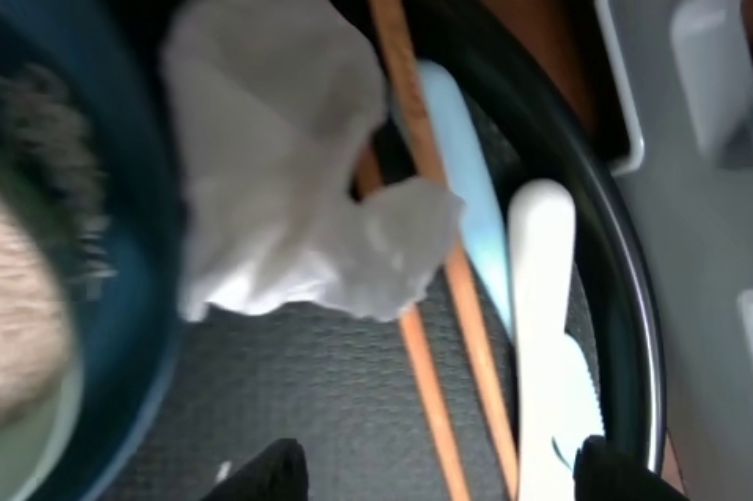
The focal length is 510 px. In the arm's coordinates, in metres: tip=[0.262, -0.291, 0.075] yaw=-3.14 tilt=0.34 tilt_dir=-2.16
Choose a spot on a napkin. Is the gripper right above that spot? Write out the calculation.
Napkin: at (290, 173)
Where the gripper would land: (393, 343)
Offset right in the picture ≈ -0.029 m
Offset up in the picture ≈ 0.054 m
Picture right, in the arm's axes = (cos(yaw), sin(yaw)) = (cos(-3.14), sin(-3.14)) = (-1.000, -0.002)
Picture up, in the arm's axes = (-sin(yaw), cos(yaw)) = (0.002, -1.000)
Move = offset right * picture right + offset up * picture up = -0.029 * (-1.000, -0.002) + 0.054 * (0.002, -1.000) = (0.029, -0.054) m
Target = tip + move = (0.262, -0.291) + (0.029, -0.054) = (0.291, -0.345) m
Distance to move = sqrt(0.029^2 + (-0.054)^2) = 0.061 m
Lined up (within 0.02 m)? 0.061 >= 0.02, so no
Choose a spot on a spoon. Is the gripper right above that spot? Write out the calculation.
Spoon: at (541, 314)
Where the gripper would land: (393, 343)
Offset right in the picture ≈ 0.046 m
Offset up in the picture ≈ 0.012 m
Picture right, in the arm's axes = (cos(yaw), sin(yaw)) = (cos(-3.14), sin(-3.14)) = (-1.000, -0.002)
Picture up, in the arm's axes = (-sin(yaw), cos(yaw)) = (0.002, -1.000)
Move = offset right * picture right + offset up * picture up = 0.046 * (-1.000, -0.002) + 0.012 * (0.002, -1.000) = (-0.046, -0.012) m
Target = tip + move = (0.262, -0.291) + (-0.046, -0.012) = (0.216, -0.303) m
Distance to move = sqrt((-0.046)^2 + (-0.012)^2) = 0.048 m
Lined up (within 0.02 m)? 0.048 >= 0.02, so no
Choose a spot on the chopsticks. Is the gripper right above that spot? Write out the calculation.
Chopsticks: at (425, 373)
Where the gripper would land: (393, 343)
Offset right in the picture ≈ 0.010 m
Offset up in the picture ≈ -0.010 m
Picture right, in the arm's axes = (cos(yaw), sin(yaw)) = (cos(-3.14), sin(-3.14)) = (-1.000, -0.002)
Picture up, in the arm's axes = (-sin(yaw), cos(yaw)) = (0.002, -1.000)
Move = offset right * picture right + offset up * picture up = 0.010 * (-1.000, -0.002) + (-0.010) * (0.002, -1.000) = (-0.010, 0.010) m
Target = tip + move = (0.262, -0.291) + (-0.010, 0.010) = (0.252, -0.281) m
Distance to move = sqrt((-0.010)^2 + 0.010^2) = 0.014 m
Lined up (within 0.02 m)? 0.014 < 0.02, so yes
